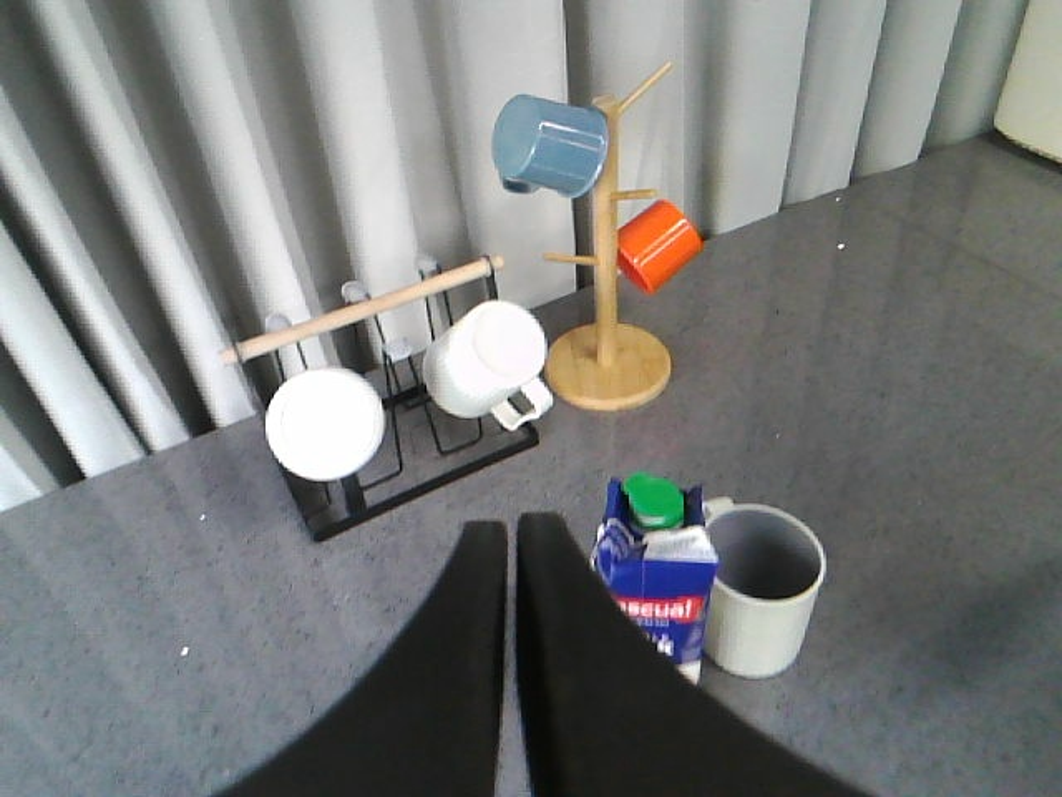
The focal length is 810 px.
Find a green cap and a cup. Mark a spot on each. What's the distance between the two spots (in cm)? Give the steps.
Green cap: at (654, 497), depth ≈ 46.6 cm
Cup: at (772, 557), depth ≈ 58.6 cm
Offset in the image plane ≈ 12.0 cm
Depth offset = 58.6 − 46.6 = 12.0 cm
Total distance = √(offset in the image plane² + depth offset²) = √(12.0² + 12.0²) = 17.0 cm
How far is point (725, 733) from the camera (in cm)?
6.5
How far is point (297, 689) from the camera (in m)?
0.607
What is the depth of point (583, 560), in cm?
9.6
